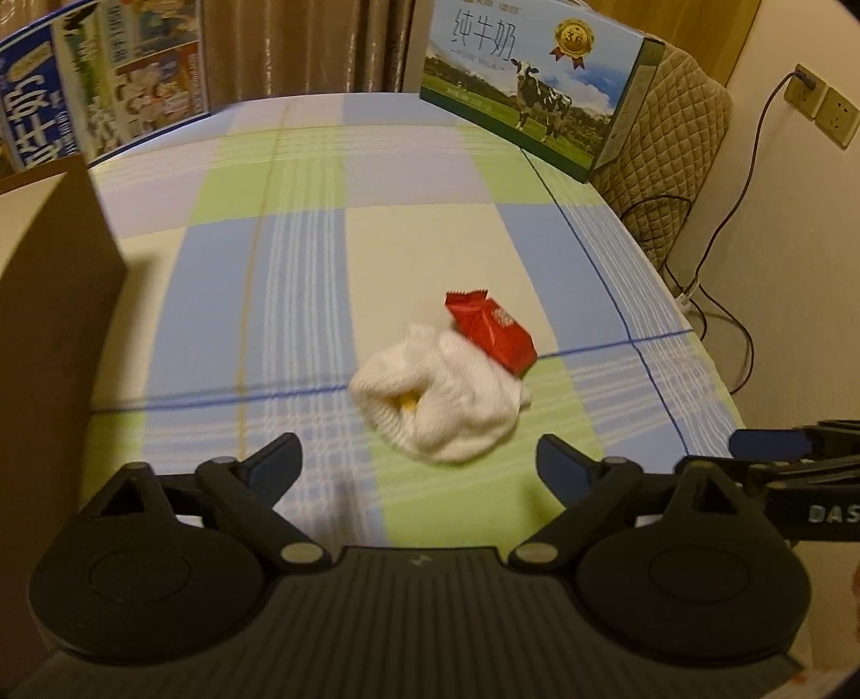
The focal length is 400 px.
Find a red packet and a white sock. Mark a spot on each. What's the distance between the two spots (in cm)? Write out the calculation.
Red packet: at (491, 331), depth ≈ 24.6 cm
White sock: at (440, 398), depth ≈ 19.2 cm
Gap across the image ≈ 4.8 cm
Depth gap = 24.6 - 19.2 = 5.4 cm
Straight-line distance = √(gap across the image² + depth gap²) = √(4.8² + 5.4²) = 7.2 cm
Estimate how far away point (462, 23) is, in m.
0.381
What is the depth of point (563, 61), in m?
0.339
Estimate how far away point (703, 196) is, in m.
0.670
